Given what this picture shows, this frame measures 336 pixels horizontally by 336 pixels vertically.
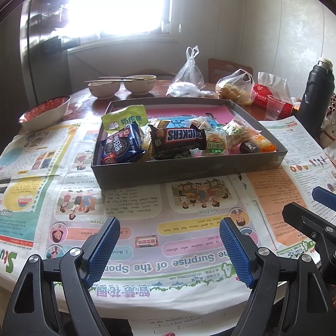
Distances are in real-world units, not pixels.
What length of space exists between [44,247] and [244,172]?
0.963 feet

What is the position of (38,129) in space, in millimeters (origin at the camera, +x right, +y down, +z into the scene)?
(-334, -106, 304)

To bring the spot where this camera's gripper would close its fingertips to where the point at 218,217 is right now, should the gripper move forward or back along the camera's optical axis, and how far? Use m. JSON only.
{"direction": "forward", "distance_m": 0.043}

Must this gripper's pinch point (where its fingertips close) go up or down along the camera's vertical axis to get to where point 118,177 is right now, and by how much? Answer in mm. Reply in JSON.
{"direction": "up", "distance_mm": 31}

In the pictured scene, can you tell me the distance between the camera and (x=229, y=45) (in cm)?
108.9

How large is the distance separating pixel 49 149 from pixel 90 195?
0.575 ft

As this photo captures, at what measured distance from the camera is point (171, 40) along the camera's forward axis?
1018 millimetres

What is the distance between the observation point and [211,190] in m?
0.201

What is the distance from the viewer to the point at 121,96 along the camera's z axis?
19.19 inches

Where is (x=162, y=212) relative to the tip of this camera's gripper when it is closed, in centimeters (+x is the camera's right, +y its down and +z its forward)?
(-0.9, 0.8, 4.5)

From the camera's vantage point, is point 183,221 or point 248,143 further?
point 248,143

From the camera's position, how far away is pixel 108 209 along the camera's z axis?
173 millimetres

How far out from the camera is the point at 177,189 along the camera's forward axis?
0.658 feet

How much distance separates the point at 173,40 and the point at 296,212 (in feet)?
4.740

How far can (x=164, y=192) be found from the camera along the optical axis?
19.6 centimetres

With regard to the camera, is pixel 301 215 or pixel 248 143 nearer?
pixel 301 215

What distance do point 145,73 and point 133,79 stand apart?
894 mm

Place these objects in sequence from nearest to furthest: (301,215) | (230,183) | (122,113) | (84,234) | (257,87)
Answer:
(301,215), (84,234), (230,183), (122,113), (257,87)

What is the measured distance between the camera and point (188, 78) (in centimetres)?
52.1

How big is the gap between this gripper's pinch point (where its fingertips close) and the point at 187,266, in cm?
5.2

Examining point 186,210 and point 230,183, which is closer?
point 186,210

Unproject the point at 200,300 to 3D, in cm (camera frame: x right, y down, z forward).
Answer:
(2.8, 11.3, 10.0)

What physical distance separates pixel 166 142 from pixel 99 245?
136mm

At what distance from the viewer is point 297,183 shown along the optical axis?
21.8cm

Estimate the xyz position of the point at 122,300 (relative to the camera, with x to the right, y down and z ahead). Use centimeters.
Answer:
(-4.0, 11.1, 9.7)

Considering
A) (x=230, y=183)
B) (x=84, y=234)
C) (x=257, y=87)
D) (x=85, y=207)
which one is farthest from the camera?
(x=257, y=87)

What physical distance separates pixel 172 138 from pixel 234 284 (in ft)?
0.564
